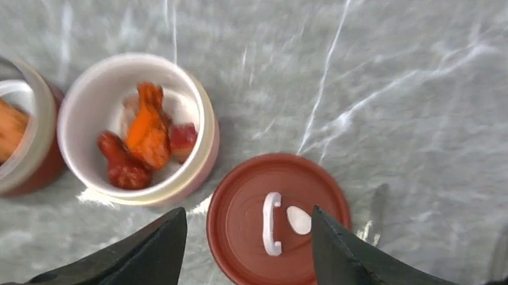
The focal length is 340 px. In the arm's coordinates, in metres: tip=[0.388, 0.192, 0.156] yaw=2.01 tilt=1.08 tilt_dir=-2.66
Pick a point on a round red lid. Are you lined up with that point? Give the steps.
Round red lid: pixel (237, 223)
Going straight down, the gripper lands at: (264, 227)
Offset right in the image ≈ -0.024 m
Offset up in the image ≈ 0.005 m
Image right, in the arm's axes = (cos(yaw), sin(yaw)) = (cos(2.01), sin(2.01)) = (-0.425, 0.905)
Image up, in the arm's axes = (-sin(yaw), cos(yaw)) = (-0.905, -0.425)
Move = offset right × image right + offset up × image up = -0.024 × (-0.425, 0.905) + 0.005 × (-0.905, -0.425) = (0.006, -0.024) m
Target = tip + move = (0.388, 0.192) + (0.006, -0.024) = (0.394, 0.168) m
Distance to move = √(0.006² + (-0.024)²) = 0.025 m
Lined up (within 0.02 m)? 0.025 ≥ 0.02, so no
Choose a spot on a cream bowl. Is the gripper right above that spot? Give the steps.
Cream bowl: pixel (92, 104)
Going straight down, the gripper lands at: (264, 227)
Offset right in the image ≈ -0.137 m
Offset up in the image ≈ 0.097 m
Image right, in the arm's axes = (cos(yaw), sin(yaw)) = (cos(2.01), sin(2.01)) = (-0.425, 0.905)
Image up, in the arm's axes = (-sin(yaw), cos(yaw)) = (-0.905, -0.425)
Move = offset right × image right + offset up × image up = -0.137 × (-0.425, 0.905) + 0.097 × (-0.905, -0.425) = (-0.030, -0.165) m
Target = tip + move = (0.388, 0.192) + (-0.030, -0.165) = (0.358, 0.027) m
Distance to move = √((-0.030)² + (-0.165)²) = 0.168 m
Lined up (within 0.02 m)? 0.168 ≥ 0.02, so no
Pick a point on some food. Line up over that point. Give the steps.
Food: pixel (127, 172)
Going straight down, the gripper lands at: (264, 227)
Offset right in the image ≈ -0.100 m
Offset up in the image ≈ 0.040 m
Image right, in the arm's axes = (cos(yaw), sin(yaw)) = (cos(2.01), sin(2.01)) = (-0.425, 0.905)
Image up, in the arm's axes = (-sin(yaw), cos(yaw)) = (-0.905, -0.425)
Move = offset right × image right + offset up × image up = -0.100 × (-0.425, 0.905) + 0.040 × (-0.905, -0.425) = (0.006, -0.108) m
Target = tip + move = (0.388, 0.192) + (0.006, -0.108) = (0.394, 0.084) m
Distance to move = √(0.006² + (-0.108)²) = 0.108 m
Lined up before the move (within 0.02 m)? 0.108 ≥ 0.02, so no
